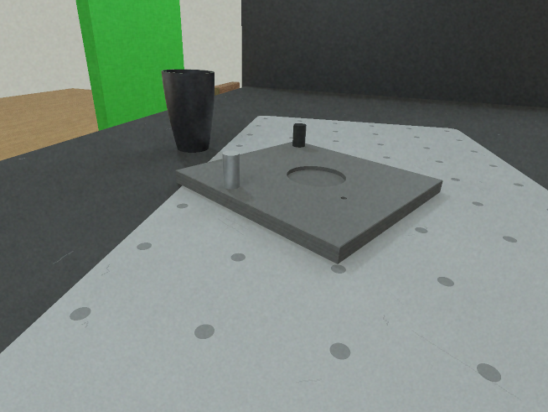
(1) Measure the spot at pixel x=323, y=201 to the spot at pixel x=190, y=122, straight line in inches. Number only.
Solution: 8
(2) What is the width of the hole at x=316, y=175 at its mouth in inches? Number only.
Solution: 2
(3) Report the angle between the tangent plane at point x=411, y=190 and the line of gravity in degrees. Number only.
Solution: 90
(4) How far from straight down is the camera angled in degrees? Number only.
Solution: 65
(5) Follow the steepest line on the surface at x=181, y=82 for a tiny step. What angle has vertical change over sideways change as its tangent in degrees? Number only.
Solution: 88
